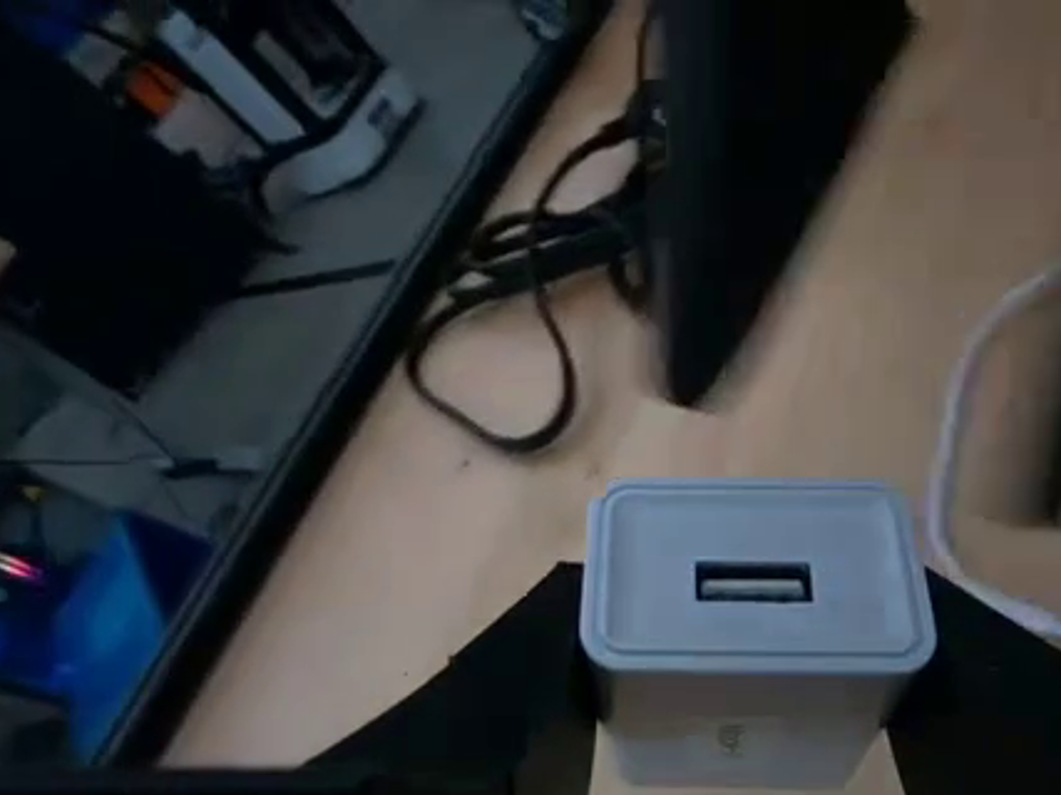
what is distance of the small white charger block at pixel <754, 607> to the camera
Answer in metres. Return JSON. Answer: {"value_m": 0.084}
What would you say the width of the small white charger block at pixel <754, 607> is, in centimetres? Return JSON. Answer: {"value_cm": 3.5}
